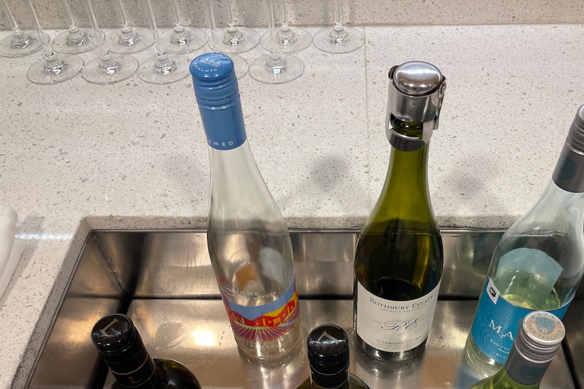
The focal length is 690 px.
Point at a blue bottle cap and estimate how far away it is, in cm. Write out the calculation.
Pixel: (213, 79)
Edges: (207, 53), (220, 105)
Size in the image = √((220 − 207)² + (105 − 53)²) = 54 px
Real size ≈ 3.6 cm
Distance from the camera = focal length × real size / size in the image = 690 × 3.6 / 54 = 46.0 cm
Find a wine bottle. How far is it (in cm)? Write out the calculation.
Pixel: (245, 222)
Edges: (207, 53), (272, 356)
Size in the image = √((272 − 207)² + (356 − 53)²) = 310 px
Real size ≈ 28.8 cm
Distance from the camera = focal length × real size / size in the image = 690 × 28.8 / 310 = 64.1 cm
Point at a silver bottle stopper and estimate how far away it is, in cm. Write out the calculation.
Pixel: (414, 102)
Edges: (406, 150), (420, 61)
Size in the image = √((420 − 406)² + (150 − 61)²) = 90 px
Real size ≈ 6.0 cm
Distance from the camera = focal length × real size / size in the image = 690 × 6.0 / 90 = 46.0 cm
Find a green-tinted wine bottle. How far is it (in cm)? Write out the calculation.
Pixel: (401, 226)
Edges: (388, 359), (418, 62)
Size in the image = √((418 − 388)² + (359 − 62)²) = 299 px
Real size ≈ 26.9 cm
Distance from the camera = focal length × real size / size in the image = 690 × 26.9 / 299 = 62.1 cm
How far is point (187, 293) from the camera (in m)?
0.756
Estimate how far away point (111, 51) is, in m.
0.864
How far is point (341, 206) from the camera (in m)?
0.670
